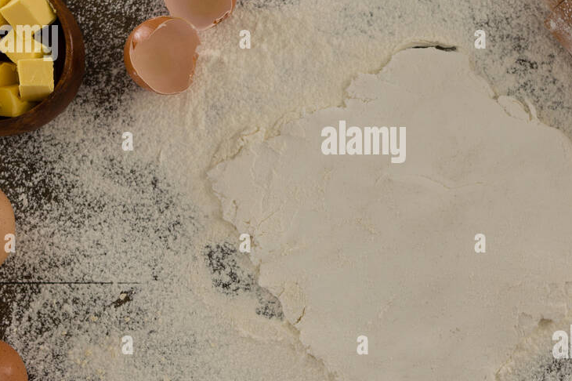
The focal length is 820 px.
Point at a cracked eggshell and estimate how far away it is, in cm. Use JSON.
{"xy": [162, 55], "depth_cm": 47.3}
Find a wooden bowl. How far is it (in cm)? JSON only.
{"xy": [62, 63], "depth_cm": 46.9}
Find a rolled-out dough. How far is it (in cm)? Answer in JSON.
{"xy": [417, 230], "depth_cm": 48.2}
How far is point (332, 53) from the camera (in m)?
0.500
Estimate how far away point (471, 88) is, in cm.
49.3
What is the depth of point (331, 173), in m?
0.485
